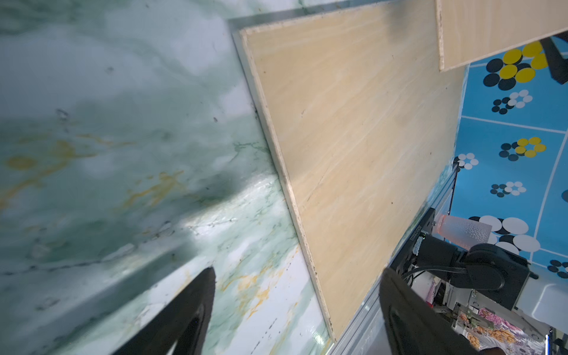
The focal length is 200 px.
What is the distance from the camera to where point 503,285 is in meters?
0.286

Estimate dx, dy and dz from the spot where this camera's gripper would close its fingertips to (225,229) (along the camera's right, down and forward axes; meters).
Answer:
(-0.038, -0.018, 0.016)

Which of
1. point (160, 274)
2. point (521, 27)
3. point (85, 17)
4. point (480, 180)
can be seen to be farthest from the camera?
point (480, 180)

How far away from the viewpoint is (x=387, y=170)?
237mm

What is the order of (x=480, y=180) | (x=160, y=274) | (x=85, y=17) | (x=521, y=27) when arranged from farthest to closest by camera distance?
(x=480, y=180) > (x=521, y=27) > (x=160, y=274) > (x=85, y=17)

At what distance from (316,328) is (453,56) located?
25.3cm

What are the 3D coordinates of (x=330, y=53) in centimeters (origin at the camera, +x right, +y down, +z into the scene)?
(2.5, -7.1, 13.4)

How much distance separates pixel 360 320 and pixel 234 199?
28.4cm

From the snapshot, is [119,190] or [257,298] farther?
[257,298]

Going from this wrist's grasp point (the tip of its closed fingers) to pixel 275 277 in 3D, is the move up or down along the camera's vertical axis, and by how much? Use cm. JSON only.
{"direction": "down", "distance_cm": 2.6}

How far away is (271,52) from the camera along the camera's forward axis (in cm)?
10.1

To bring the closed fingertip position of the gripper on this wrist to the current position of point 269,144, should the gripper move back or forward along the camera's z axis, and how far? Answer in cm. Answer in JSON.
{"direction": "forward", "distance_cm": 2.2}

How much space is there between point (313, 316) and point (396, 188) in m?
0.179

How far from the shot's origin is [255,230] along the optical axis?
0.126 m

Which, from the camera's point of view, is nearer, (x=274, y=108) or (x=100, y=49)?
(x=100, y=49)

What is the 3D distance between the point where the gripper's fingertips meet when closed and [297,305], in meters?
0.102

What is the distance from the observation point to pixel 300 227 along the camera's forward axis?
0.147m

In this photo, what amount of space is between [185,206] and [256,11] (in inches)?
3.76

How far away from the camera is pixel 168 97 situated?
0.081 meters

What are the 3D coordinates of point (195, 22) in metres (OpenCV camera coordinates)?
(-0.041, -0.056, 0.082)

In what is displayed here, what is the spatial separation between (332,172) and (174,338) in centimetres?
13.1

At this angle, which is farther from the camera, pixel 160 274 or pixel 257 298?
pixel 257 298

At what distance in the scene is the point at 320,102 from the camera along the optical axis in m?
0.137

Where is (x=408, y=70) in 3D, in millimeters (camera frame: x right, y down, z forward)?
(127, -100, 220)

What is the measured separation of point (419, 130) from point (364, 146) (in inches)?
5.83

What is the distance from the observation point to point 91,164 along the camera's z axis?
0.070m

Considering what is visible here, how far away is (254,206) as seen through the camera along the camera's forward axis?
122 mm
